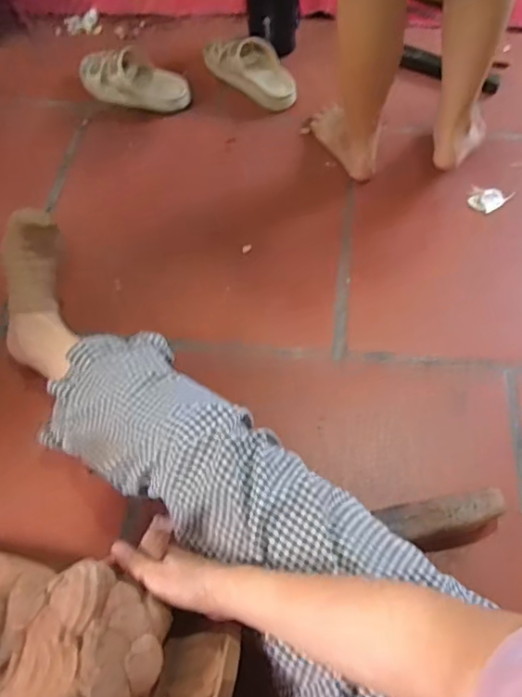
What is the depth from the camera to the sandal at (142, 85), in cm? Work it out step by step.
Edges: (79, 67), (191, 94)
True size across the line of sight ≈ 22.6 cm
Size in the image = sqrt((191 - 79)^2 + (94 - 67)^2) = 115 px
Focal length ≈ 550 px
Distance from the camera = focal length * true size / size in the image = 550 * 22.6 / 115 = 108.1 cm
